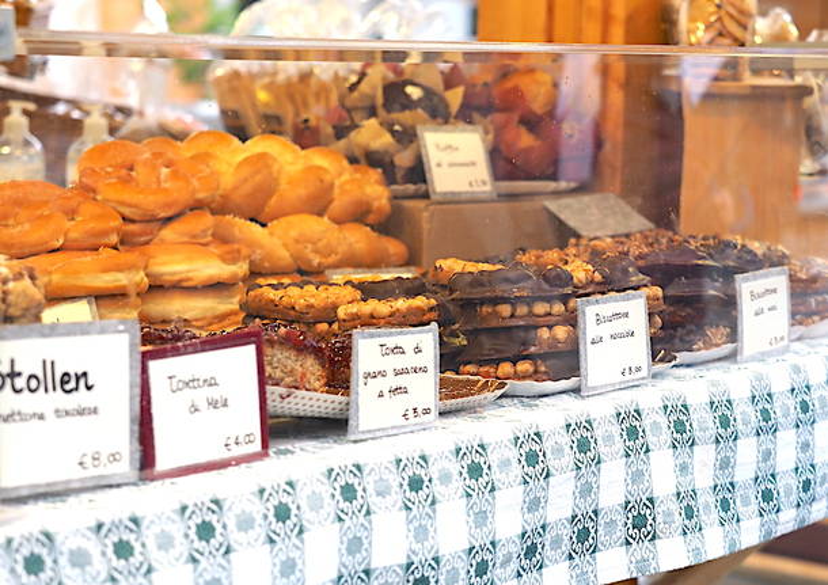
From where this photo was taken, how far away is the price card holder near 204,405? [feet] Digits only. 5.6
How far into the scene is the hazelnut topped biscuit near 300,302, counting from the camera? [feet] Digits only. 6.3
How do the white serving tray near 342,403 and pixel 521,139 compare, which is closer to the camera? white serving tray near 342,403
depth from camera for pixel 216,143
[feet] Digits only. 7.6
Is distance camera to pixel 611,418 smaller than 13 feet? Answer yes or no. yes
